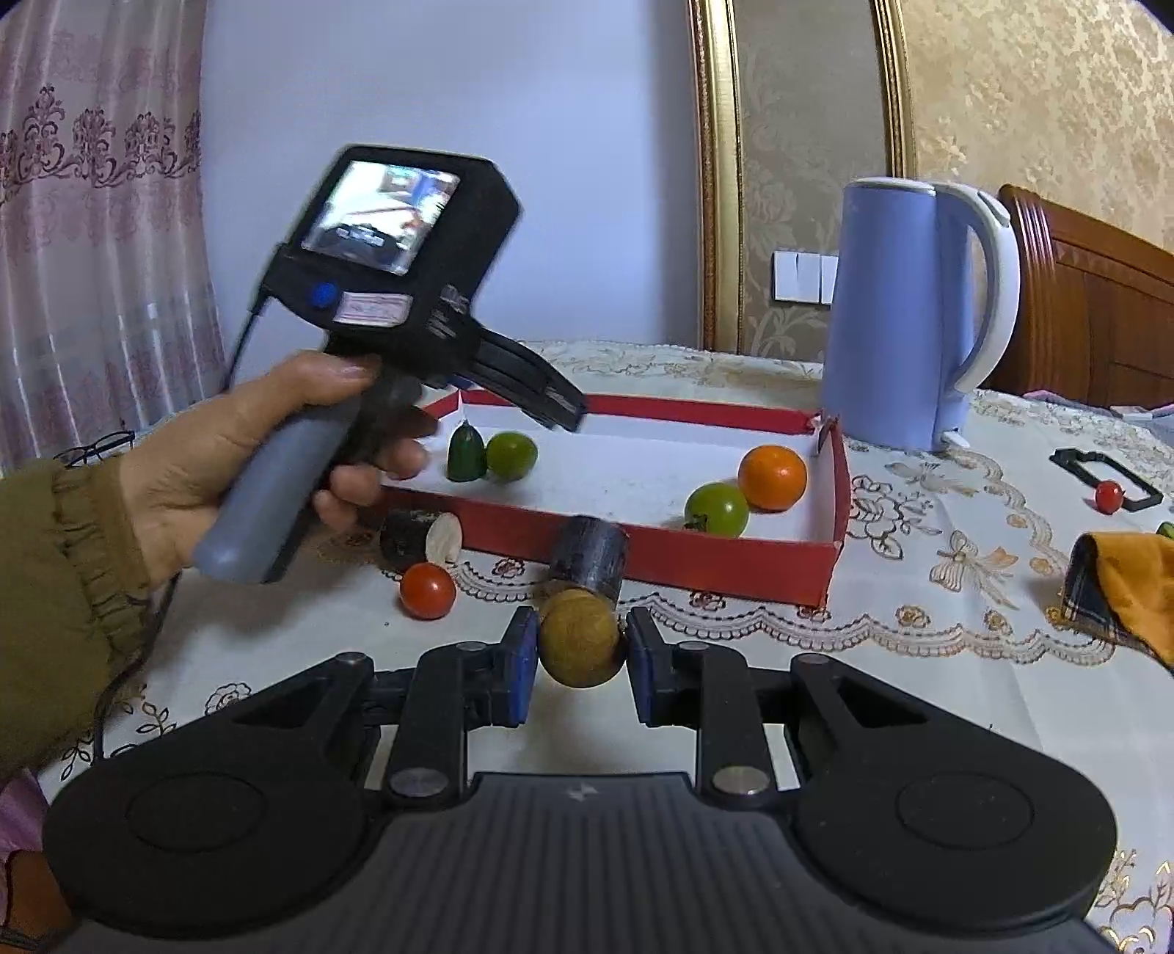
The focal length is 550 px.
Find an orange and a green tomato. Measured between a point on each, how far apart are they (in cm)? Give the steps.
Orange: pixel (772, 475), depth ≈ 31.4 cm
Green tomato: pixel (715, 508), depth ≈ 28.4 cm
Gap in the image plane ≈ 4.7 cm
Depth gap = 31.4 - 28.4 = 3.0 cm
Distance = √(gap in the image plane² + depth gap²) = √(4.7² + 3.0²) = 5.6 cm
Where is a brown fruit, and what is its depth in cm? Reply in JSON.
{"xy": [580, 650], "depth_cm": 12.4}
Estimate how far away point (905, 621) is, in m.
0.227
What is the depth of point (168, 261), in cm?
101.5
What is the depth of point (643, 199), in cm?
95.6
